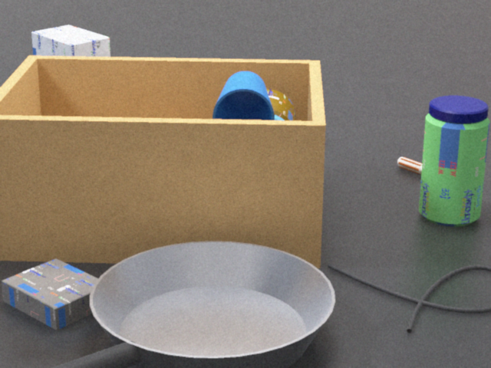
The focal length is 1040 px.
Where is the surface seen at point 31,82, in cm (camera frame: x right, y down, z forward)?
(-27.2, -12.9, 132.5)

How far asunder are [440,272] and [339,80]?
0.754m

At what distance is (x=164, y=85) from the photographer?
53.56 inches

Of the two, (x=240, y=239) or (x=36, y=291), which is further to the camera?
(x=240, y=239)

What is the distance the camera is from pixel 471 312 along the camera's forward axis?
3.546 feet

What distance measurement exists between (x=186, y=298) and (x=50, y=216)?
0.620ft

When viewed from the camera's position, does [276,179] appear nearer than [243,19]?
Yes

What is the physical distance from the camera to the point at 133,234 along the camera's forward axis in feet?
3.840

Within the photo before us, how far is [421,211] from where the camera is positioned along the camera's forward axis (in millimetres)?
1302

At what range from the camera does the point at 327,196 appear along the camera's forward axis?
1.370m

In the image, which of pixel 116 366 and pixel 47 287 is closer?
pixel 116 366

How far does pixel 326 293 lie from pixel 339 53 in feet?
3.516

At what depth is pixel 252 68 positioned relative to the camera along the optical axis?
1.347m

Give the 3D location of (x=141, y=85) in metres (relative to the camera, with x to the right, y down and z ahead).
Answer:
(-0.136, -0.129, 1.362)

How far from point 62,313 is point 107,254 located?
0.149 meters

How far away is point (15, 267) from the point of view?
117.3cm

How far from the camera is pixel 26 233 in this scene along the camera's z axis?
1.176 m
